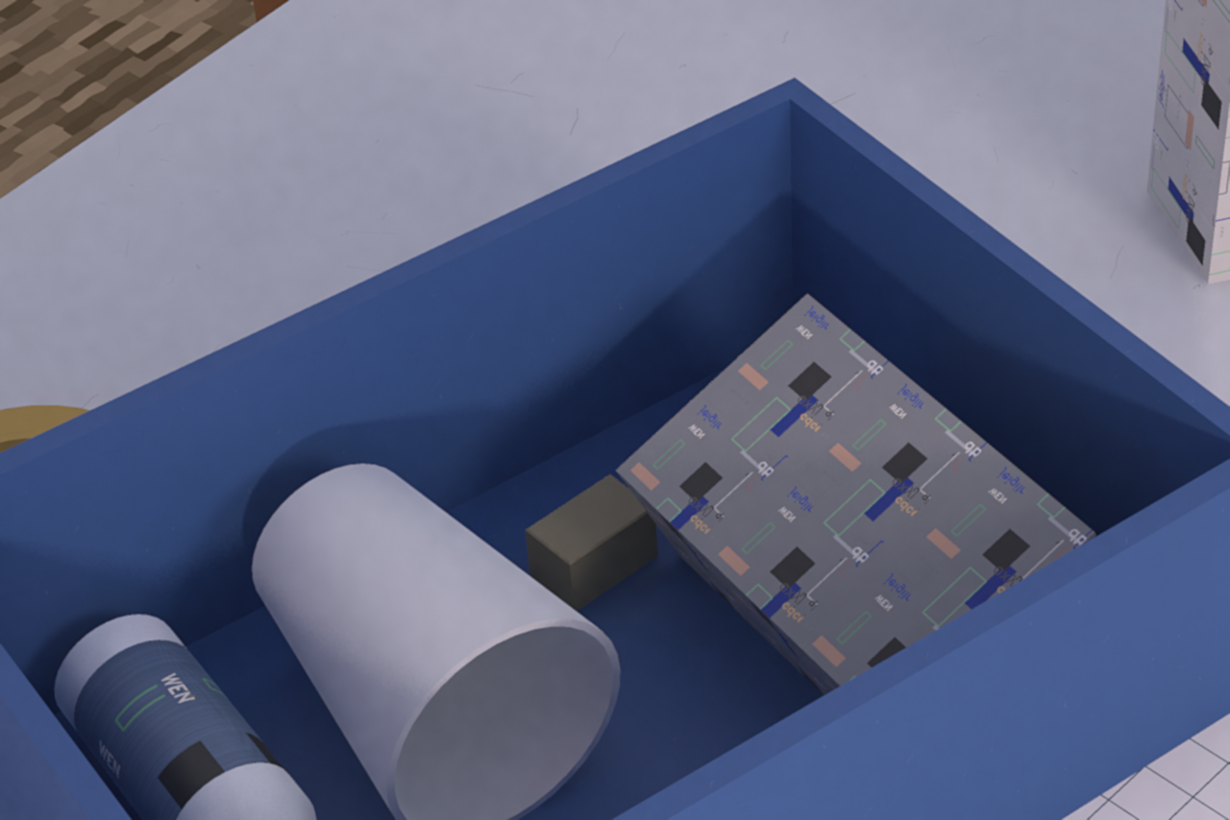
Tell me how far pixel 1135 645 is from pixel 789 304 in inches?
10.25

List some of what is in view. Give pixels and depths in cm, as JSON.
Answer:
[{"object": "cup", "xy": [412, 625], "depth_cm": 91.0}, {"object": "block", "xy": [591, 542], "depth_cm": 101.6}]

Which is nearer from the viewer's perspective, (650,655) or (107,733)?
(107,733)

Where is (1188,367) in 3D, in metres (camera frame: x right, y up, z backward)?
(0.227, 0.017, -1.113)

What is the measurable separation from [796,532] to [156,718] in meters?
0.22

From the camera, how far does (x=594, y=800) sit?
0.96 m

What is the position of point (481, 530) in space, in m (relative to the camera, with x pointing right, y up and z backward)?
(-0.050, -0.045, -1.061)

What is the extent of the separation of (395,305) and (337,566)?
104 millimetres

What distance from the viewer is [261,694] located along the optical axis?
100.6cm

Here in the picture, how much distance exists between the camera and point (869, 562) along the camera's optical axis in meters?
0.94

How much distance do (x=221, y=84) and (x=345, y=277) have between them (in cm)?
15.6

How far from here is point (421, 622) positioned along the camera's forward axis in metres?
0.91

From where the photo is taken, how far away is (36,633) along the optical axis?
3.206 ft

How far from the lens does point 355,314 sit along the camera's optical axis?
3.223 ft

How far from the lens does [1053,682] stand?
89.5 centimetres

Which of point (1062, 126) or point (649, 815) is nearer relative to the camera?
point (649, 815)

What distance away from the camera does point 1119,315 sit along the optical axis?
1138 millimetres

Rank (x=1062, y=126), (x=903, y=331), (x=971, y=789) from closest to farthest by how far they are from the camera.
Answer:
(x=971, y=789) → (x=903, y=331) → (x=1062, y=126)
